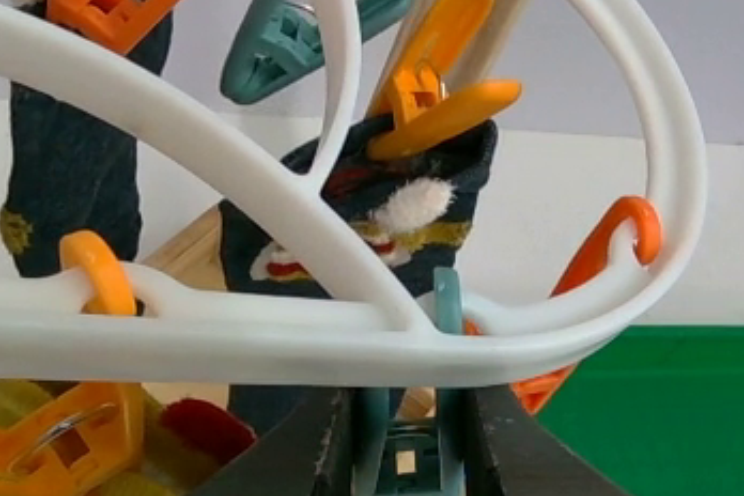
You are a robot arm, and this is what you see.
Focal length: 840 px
- the orange clip peg near (95, 428) lateral position vs fingertips: Left 6cm.
